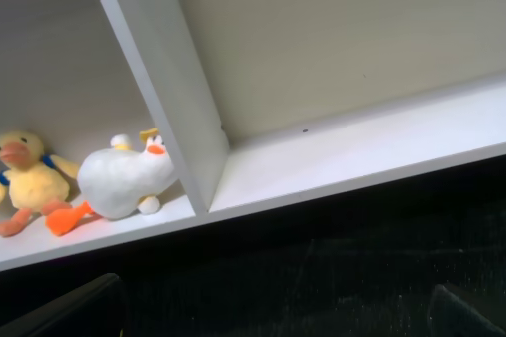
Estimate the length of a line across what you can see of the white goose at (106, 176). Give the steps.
Actual size ≈ 7.4 cm
Endpoints: (100, 150), (116, 218)
Apparent size = √((116 − 100)² + (218 − 150)²) = 70 px
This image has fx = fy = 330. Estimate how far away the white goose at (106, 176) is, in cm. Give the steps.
Distance from the camera = focal length × actual size ÷ apparent size = 330 × 7.4 ÷ 70 = 34.9 cm
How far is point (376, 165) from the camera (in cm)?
31.5
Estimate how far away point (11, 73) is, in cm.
40.7
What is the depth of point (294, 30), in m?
0.431
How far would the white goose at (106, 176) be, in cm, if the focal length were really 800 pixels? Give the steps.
Distance from the camera = focal length × actual size ÷ apparent size = 800 × 7.4 ÷ 70 = 84.6 cm
